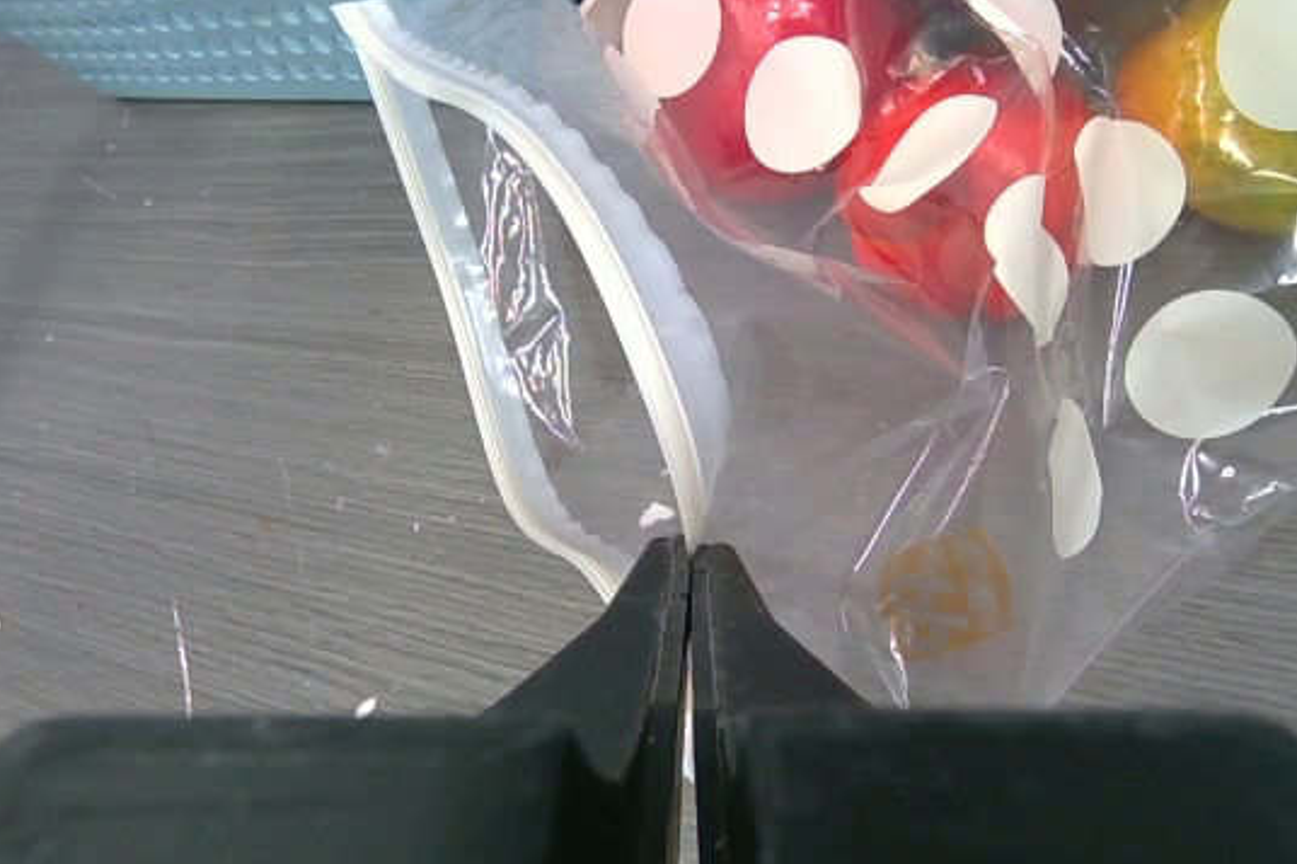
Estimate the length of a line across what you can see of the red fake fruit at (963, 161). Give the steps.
True span ~ 4.9 cm
Edges: (951, 312), (972, 61)
Span in pixels = sqrt((972 - 951)**2 + (312 - 61)**2) = 252 px
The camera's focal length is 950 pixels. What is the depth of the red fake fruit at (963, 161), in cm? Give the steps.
Distance = focal length * true span / span in pixels = 950 * 4.9 / 252 = 18.5 cm
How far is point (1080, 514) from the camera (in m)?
0.211
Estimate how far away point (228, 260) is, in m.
0.384
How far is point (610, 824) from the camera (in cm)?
4.5
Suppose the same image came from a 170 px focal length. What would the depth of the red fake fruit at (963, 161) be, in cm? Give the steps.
Distance = focal length * true span / span in pixels = 170 * 4.9 / 252 = 3.3 cm
